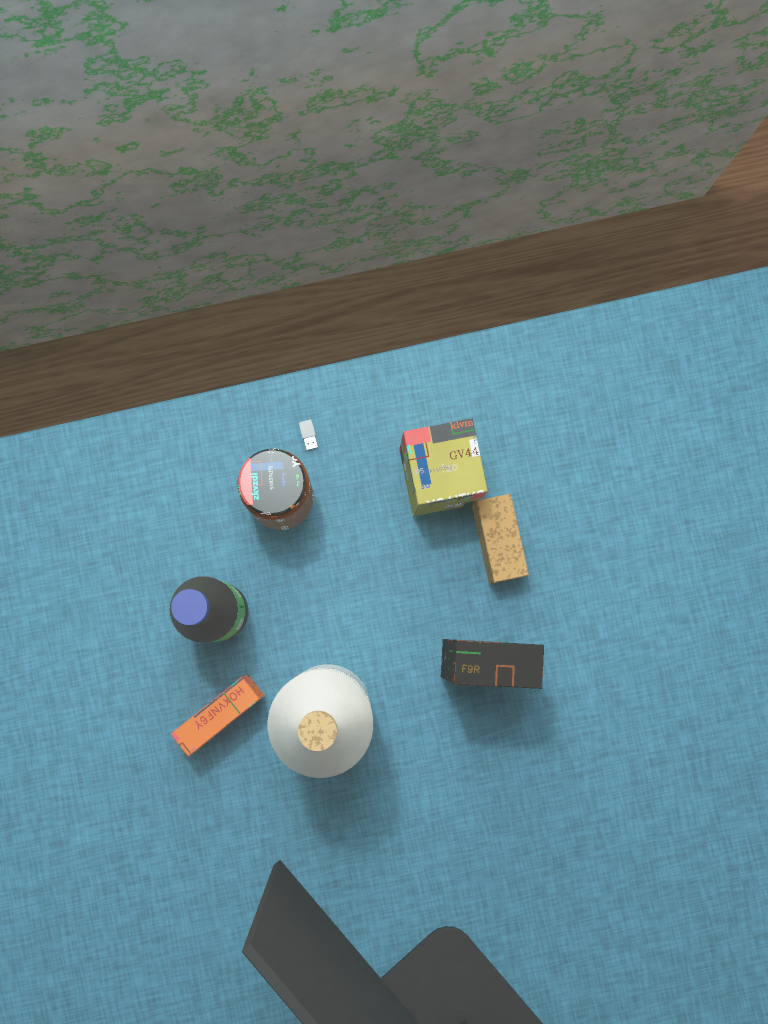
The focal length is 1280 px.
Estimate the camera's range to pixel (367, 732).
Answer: ~1.06m.
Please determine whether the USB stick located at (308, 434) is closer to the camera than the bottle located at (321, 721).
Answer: No.
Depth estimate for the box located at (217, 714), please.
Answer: ~1.22m.
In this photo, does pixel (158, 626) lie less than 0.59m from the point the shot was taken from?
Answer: No.
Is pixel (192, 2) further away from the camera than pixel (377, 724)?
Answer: No.
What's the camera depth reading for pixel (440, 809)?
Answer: ~1.29m.
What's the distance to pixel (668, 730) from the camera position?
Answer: ~1.30m.
